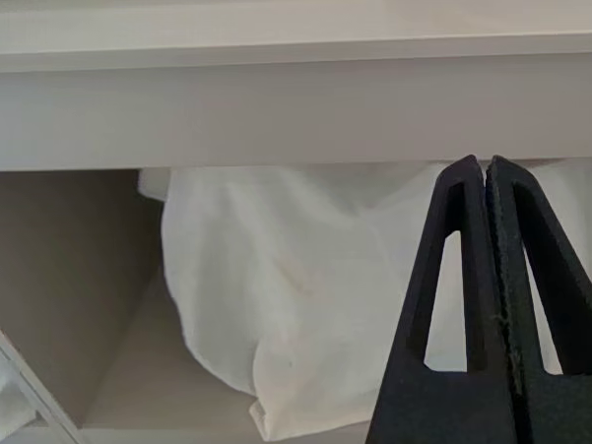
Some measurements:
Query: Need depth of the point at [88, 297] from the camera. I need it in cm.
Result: 85.4 cm.
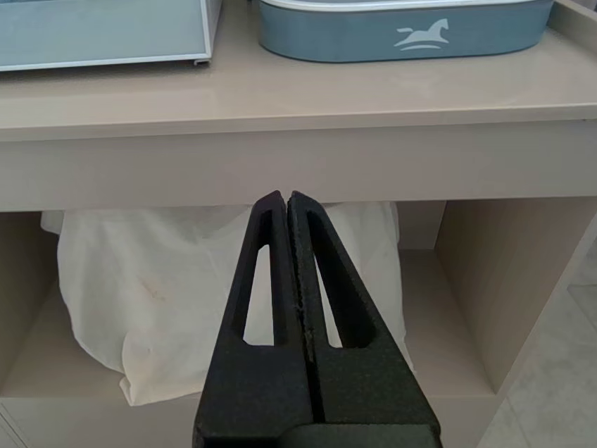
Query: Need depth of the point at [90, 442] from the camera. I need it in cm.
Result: 79.7 cm.
